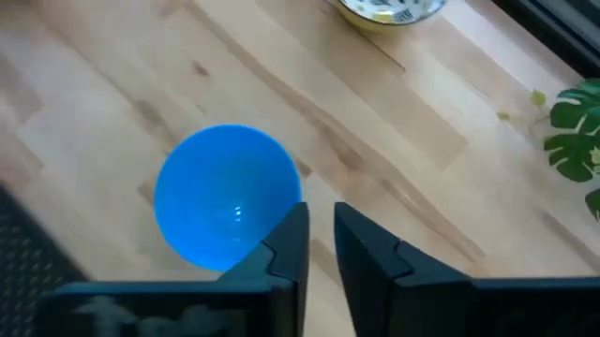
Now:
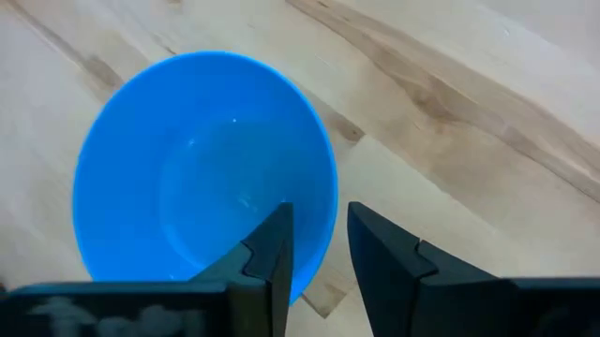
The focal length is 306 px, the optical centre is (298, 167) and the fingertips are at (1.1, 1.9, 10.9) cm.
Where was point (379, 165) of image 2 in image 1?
[318, 189]
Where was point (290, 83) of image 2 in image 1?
[277, 144]
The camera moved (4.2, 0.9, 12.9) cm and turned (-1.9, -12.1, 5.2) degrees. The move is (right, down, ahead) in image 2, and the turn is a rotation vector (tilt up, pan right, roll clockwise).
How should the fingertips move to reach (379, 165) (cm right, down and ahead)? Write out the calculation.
Match in image 1: (318, 189)
Lens distortion: small, but the parallax is too slight for a reliable depth
Depth by eye ≈ 15.6 cm
Right of the camera = (x - centre x) * depth / focal length = (379 - 298) * 15.6 / 306 = 4.1 cm
Down from the camera = (y - centre y) * depth / focal length = (165 - 167) * 15.6 / 306 = -0.1 cm
Offset = (right, down, depth) - fingertips = (4.1, -0.1, 15.6) - (1.1, 1.9, 10.9) = (3.0, -2.0, 4.7) cm
If I closed now, would that point be between the fingertips? no
